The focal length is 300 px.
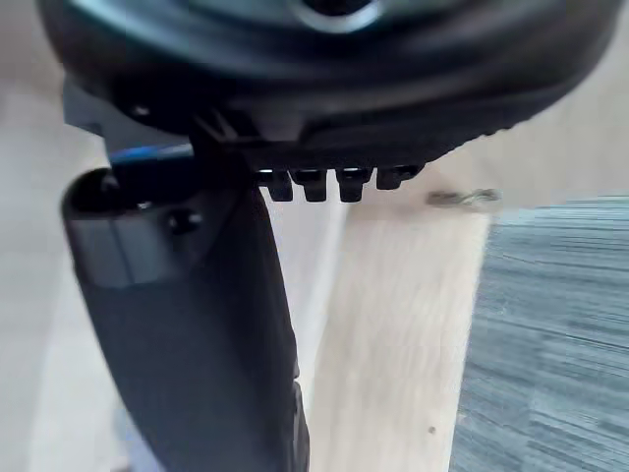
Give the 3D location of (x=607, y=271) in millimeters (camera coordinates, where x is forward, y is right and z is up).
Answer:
(503, 490, -53)

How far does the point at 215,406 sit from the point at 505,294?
665 mm

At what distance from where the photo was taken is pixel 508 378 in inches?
22.36

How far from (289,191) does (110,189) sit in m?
0.07

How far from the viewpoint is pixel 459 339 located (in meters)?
0.62

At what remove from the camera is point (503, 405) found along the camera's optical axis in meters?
0.56

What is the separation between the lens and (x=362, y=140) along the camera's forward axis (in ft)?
0.19

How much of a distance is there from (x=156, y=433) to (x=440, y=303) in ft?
2.02

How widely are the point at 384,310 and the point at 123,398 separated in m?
0.66

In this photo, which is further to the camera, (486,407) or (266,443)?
(486,407)

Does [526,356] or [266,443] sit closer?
[266,443]

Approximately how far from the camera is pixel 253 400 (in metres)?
0.06

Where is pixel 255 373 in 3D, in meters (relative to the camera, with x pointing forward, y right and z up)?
(0.061, -0.014, -0.027)

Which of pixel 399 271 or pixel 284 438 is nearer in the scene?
pixel 284 438

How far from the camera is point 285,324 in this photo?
0.07 metres

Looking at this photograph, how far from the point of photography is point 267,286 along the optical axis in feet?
0.20

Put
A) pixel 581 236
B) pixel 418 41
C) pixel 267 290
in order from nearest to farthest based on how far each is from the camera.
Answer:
pixel 418 41, pixel 267 290, pixel 581 236

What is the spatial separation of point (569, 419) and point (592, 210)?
0.37 metres

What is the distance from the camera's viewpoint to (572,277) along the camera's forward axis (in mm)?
532

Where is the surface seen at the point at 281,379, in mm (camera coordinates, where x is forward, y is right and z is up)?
(68, -9, -32)

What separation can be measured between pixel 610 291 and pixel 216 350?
67.6cm

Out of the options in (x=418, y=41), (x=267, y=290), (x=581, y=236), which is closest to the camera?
(x=418, y=41)

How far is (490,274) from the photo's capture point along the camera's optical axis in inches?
24.23
